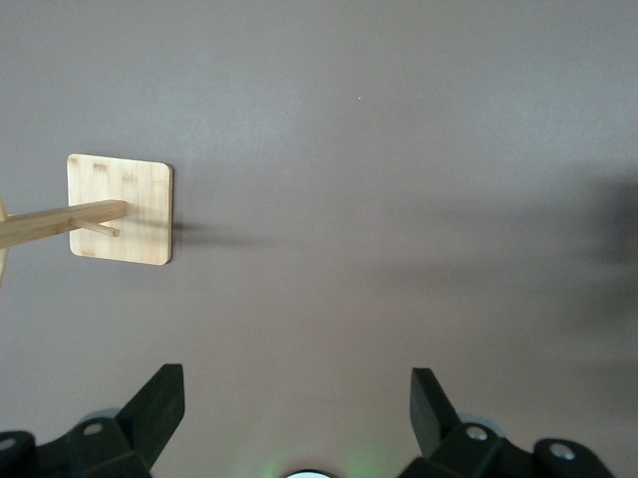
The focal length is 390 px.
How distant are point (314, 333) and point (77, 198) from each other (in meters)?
0.425

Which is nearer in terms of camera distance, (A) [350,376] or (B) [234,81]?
(B) [234,81]

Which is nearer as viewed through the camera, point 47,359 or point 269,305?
point 269,305

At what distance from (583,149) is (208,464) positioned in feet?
2.621

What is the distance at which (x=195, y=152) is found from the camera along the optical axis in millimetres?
579

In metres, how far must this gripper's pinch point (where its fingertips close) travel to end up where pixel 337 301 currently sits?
0.452

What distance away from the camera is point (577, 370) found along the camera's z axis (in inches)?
24.32

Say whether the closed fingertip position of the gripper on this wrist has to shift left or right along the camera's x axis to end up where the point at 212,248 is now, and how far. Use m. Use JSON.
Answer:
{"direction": "left", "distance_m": 0.162}

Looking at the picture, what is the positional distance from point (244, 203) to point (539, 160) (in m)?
0.440

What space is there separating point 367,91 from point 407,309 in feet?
1.099

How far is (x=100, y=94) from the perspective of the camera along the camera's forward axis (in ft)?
1.866

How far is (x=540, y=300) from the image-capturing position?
598 millimetres

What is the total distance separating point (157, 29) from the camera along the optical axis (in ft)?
1.796

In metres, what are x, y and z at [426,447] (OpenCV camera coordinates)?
(0.035, 0.068, 0.128)

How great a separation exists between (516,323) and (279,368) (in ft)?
1.277

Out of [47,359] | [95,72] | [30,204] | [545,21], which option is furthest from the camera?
[47,359]

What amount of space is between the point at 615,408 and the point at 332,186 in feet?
1.927

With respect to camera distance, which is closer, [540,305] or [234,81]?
[234,81]

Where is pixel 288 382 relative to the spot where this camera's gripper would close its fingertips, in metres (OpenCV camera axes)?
(-0.046, 0.172, 0.483)

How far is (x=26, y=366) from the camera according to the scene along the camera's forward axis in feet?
2.188

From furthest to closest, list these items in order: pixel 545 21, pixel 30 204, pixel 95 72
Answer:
pixel 30 204
pixel 95 72
pixel 545 21

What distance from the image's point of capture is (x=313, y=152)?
571 millimetres

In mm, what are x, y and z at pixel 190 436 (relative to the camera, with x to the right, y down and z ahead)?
(-232, 343, 679)

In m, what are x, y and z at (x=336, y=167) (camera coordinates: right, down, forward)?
(0.021, -0.112, 0.573)

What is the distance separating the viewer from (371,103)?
0.553 metres

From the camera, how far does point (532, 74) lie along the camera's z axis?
1.752 feet

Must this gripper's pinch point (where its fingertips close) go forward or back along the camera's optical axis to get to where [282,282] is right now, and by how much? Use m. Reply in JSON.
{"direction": "forward", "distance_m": 0.449}
